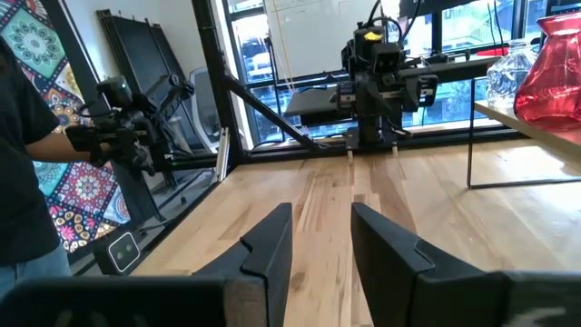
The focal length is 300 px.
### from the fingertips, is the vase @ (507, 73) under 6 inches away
no

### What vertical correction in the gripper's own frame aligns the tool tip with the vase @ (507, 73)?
up 1.3 inches

